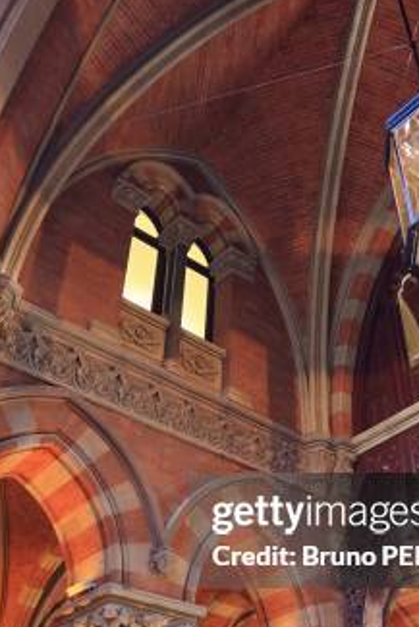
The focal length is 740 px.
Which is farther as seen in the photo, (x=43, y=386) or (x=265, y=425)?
(x=265, y=425)

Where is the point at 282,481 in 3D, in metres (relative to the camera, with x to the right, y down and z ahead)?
(0.77, 1.76, 7.68)

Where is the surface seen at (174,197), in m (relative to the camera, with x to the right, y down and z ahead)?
(-0.39, -1.35, 8.79)

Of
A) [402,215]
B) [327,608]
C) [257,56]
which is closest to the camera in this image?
[402,215]

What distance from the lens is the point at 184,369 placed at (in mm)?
7604

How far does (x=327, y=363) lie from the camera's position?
8.84 meters

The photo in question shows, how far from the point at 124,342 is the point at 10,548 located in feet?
12.2

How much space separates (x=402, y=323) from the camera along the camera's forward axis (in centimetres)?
860

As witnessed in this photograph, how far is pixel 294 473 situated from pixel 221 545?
4.19 feet

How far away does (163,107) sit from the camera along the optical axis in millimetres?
8244

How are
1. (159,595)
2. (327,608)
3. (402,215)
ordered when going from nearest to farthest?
(402,215)
(159,595)
(327,608)

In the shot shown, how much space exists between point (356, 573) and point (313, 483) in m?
1.03

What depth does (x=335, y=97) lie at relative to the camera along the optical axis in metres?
8.67

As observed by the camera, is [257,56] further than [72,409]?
Yes

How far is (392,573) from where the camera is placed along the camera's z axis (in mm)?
7396

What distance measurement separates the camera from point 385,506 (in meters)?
7.47

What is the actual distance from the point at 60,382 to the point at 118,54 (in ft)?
10.5

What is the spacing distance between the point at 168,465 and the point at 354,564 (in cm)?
225

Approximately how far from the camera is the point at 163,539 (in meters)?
6.22

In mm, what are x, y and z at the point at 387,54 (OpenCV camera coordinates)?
(2053, -2978, 8483)

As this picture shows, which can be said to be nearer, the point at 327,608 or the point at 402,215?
the point at 402,215

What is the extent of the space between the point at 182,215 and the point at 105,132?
61.4 inches

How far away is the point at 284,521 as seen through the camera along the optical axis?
7.49 m
